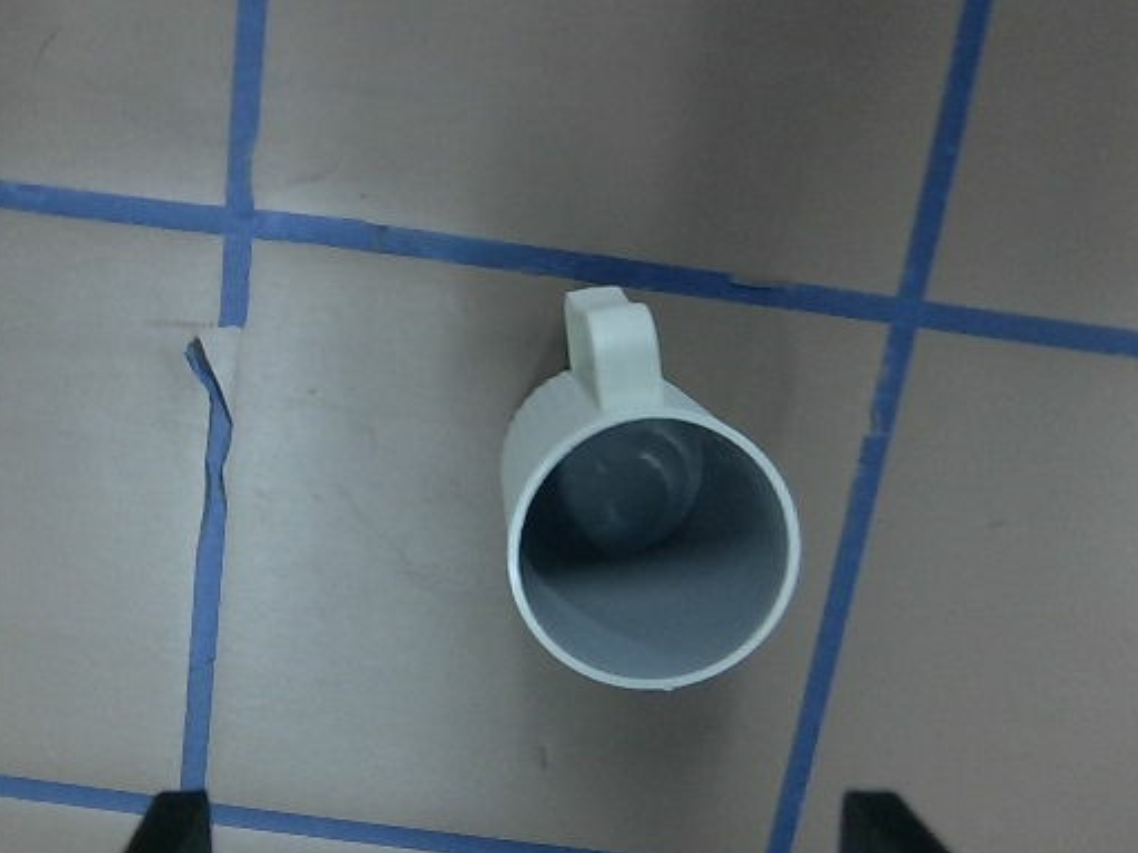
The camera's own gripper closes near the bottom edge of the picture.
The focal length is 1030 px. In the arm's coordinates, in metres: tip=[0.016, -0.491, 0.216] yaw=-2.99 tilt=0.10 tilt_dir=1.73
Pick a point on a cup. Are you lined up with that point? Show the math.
Cup: at (651, 553)
Spot straight below the gripper: (474, 472)
Error right in the picture: about 0.065 m
Error up in the picture: about -0.029 m
Picture right, in the arm's axes = (cos(yaw), sin(yaw)) = (cos(-2.99), sin(-2.99)) = (-0.989, -0.151)
Picture up, in the arm's axes = (-sin(yaw), cos(yaw)) = (0.151, -0.989)
Move = error right * picture right + error up * picture up = 0.065 * (-0.989, -0.151) + (-0.029) * (0.151, -0.989) = (-0.069, 0.019) m
New position = tip + move = (0.016, -0.491) + (-0.069, 0.019) = (-0.053, -0.472) m
Length of the move = sqrt((-0.069)^2 + 0.019^2) = 0.072 m
Lined up (within 0.02 m)? 0.072 >= 0.02, so no
